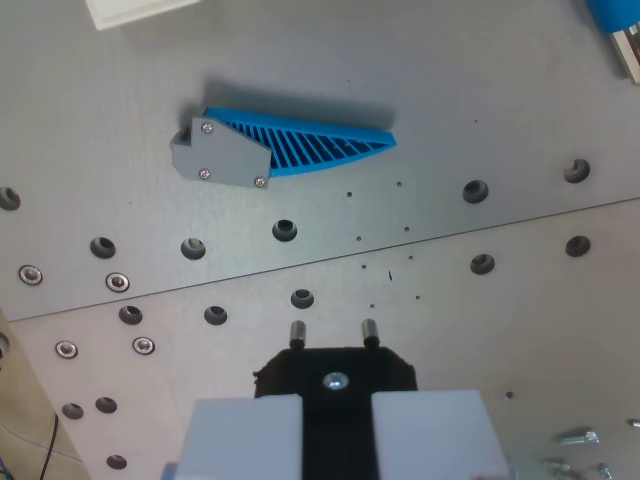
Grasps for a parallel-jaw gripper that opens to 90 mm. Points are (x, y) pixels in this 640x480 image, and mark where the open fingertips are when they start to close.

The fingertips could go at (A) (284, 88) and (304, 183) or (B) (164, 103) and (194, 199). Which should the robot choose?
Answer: A

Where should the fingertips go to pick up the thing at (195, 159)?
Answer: [[278, 190], [289, 101]]

